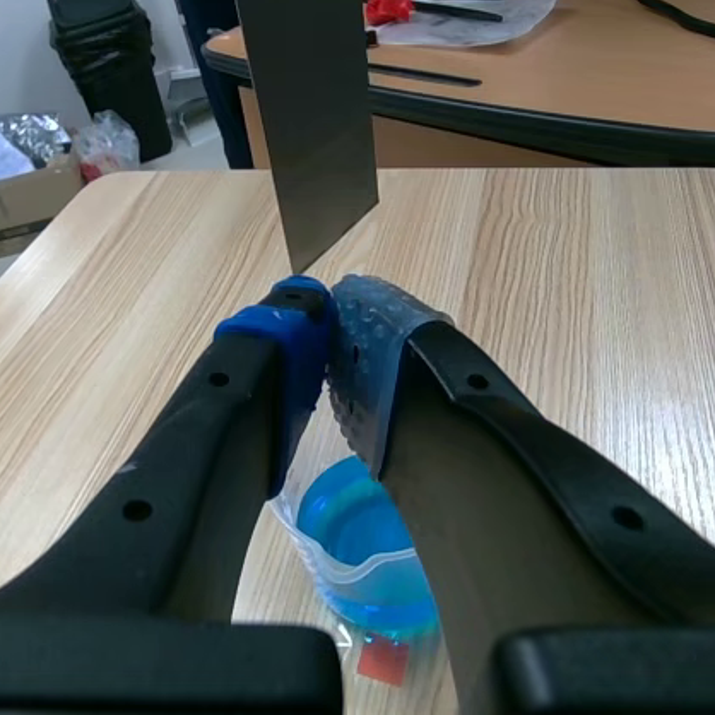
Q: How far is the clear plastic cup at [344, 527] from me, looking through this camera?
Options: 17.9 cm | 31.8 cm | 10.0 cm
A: 31.8 cm
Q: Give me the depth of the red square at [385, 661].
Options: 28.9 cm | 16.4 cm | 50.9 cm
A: 28.9 cm
